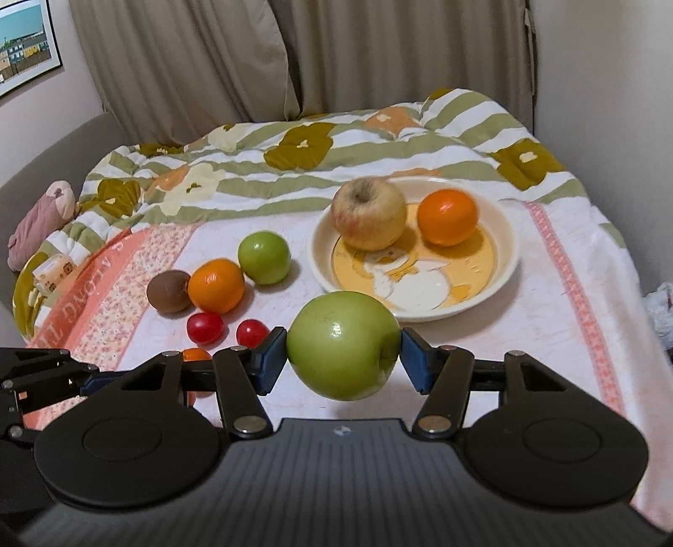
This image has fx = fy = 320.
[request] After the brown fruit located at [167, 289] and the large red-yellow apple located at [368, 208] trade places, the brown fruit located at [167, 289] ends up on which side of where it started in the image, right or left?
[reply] Right
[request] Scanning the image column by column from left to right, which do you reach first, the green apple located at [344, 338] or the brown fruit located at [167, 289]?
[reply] The brown fruit
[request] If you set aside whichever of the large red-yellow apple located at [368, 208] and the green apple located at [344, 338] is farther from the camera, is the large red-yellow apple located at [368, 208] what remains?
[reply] No
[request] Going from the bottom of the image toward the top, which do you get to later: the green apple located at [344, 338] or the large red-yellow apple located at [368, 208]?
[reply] The large red-yellow apple
